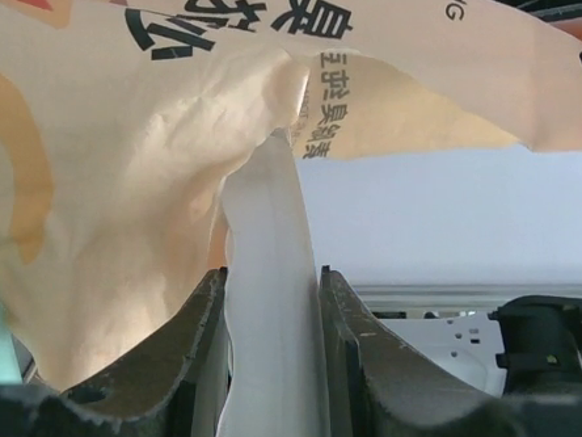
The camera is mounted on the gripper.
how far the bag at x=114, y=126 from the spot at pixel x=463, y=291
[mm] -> The 3D distance between the bag at x=114, y=126 and the spot at pixel x=463, y=291 comes to 853mm.
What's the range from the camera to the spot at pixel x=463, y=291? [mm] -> From where the picture was taken, the spot at pixel x=463, y=291 is about 912mm away.
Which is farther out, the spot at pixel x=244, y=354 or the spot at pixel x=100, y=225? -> Of the spot at pixel x=244, y=354 and the spot at pixel x=100, y=225, the more remote from the camera is the spot at pixel x=100, y=225.
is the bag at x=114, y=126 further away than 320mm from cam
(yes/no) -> No.
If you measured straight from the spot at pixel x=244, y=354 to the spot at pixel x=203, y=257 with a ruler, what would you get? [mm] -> The segment joining the spot at pixel x=244, y=354 and the spot at pixel x=203, y=257 has a length of 35mm.
